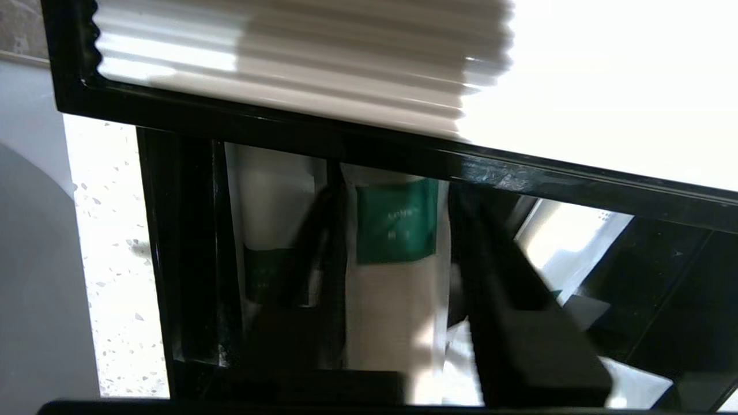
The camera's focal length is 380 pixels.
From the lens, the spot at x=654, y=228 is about 14.3 centimeters away.
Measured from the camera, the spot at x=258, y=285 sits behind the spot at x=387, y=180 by 3.3 centimeters.
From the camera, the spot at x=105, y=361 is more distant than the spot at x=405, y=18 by 13.1 centimeters.
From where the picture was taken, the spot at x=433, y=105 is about 8.1 centimeters away.
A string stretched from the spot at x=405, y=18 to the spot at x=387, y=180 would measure 5.3 centimeters.
